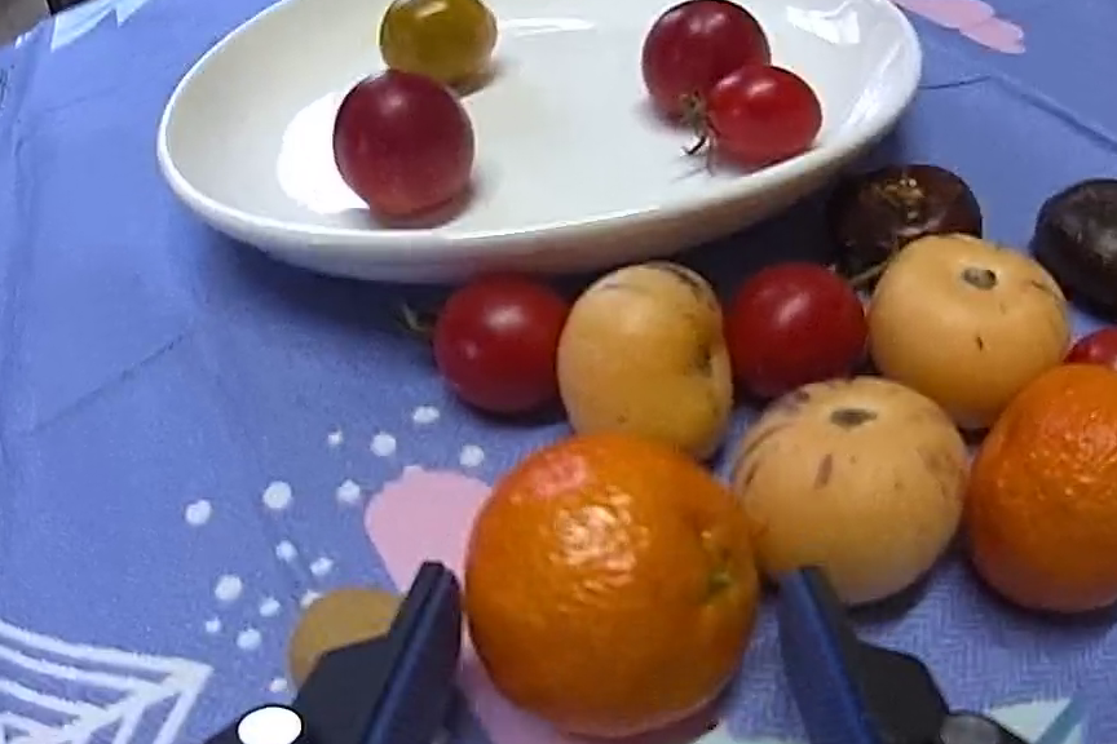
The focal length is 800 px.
need width of the orange at (614, 585)
A rough figure will do.
4 centimetres
hey which is further back, the white plate or the orange at (614, 585)
The white plate, by depth.
In this picture, how far from the camera is the small red tomato at (499, 330)? A rough figure will do.
Its depth is about 16 centimetres.
If you measured straight from the small red tomato at (499, 330) to the cherry tomato at (398, 137) with a ruler, what would you get? A rough figure will do.
Best guess: 7 centimetres.
